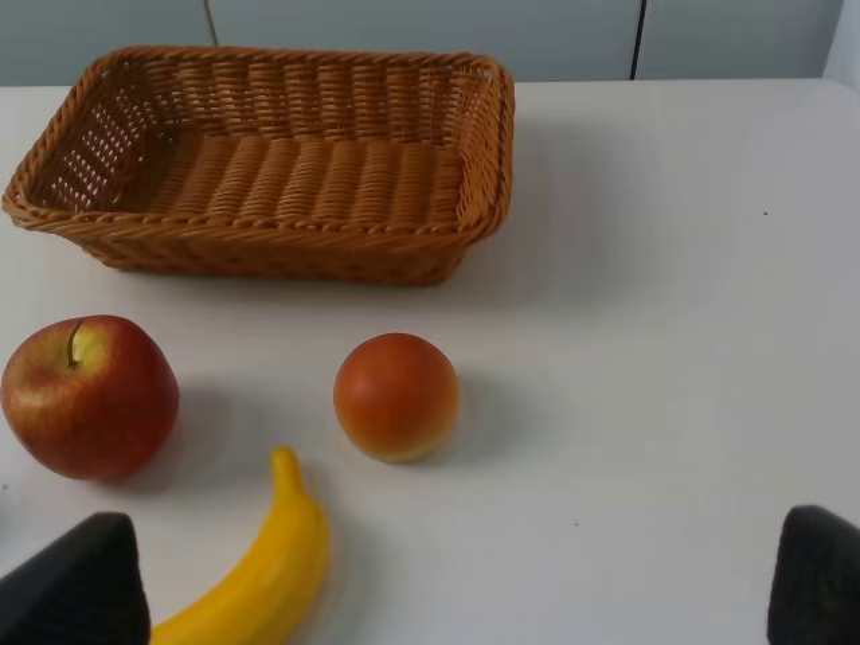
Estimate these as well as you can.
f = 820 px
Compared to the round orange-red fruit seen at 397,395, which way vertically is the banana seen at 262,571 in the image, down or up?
down
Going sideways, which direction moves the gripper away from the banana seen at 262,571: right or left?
right
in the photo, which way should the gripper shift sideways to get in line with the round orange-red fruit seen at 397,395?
left
